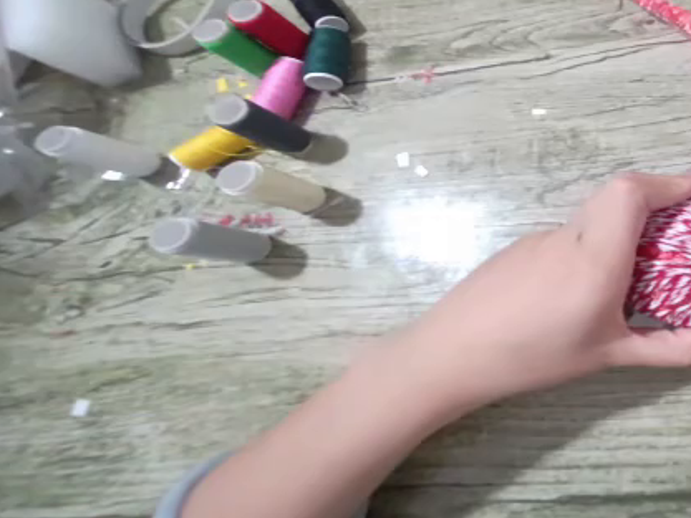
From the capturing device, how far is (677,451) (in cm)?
21.1

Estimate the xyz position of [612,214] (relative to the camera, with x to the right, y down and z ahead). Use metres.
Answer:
(0.083, -0.017, 0.162)

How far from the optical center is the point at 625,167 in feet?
0.801

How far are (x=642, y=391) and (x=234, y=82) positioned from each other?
0.359 metres

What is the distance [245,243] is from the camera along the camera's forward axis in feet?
1.185

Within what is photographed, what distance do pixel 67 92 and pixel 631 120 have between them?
1.312 feet

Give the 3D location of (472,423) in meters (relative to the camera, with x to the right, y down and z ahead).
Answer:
(0.057, 0.102, 0.265)

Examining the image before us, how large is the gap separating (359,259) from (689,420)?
19.9cm

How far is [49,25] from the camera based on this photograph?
1.391ft

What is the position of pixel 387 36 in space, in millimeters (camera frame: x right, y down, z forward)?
(18, -192, 347)

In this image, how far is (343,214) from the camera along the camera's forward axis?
0.331m

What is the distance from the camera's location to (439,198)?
0.302 m

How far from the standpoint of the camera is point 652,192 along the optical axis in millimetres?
158

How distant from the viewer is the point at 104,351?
0.395 m

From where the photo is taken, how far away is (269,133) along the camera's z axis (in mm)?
332

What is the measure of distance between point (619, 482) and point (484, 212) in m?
0.178
